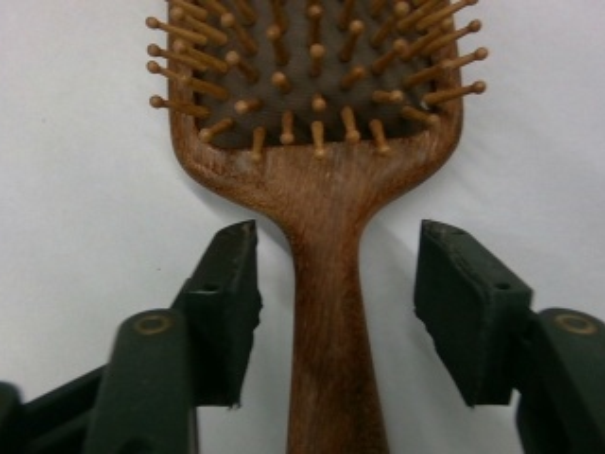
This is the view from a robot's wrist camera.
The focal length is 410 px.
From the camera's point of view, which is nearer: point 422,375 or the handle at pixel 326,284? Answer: The handle at pixel 326,284 is the nearer one.
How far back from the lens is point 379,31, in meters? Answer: About 0.097 meters from the camera.
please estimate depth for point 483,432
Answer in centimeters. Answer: Roughly 11.2 centimeters.
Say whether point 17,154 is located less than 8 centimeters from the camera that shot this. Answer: no
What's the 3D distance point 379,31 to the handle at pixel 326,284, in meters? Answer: My estimate is 0.061 meters.
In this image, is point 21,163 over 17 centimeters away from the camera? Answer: no
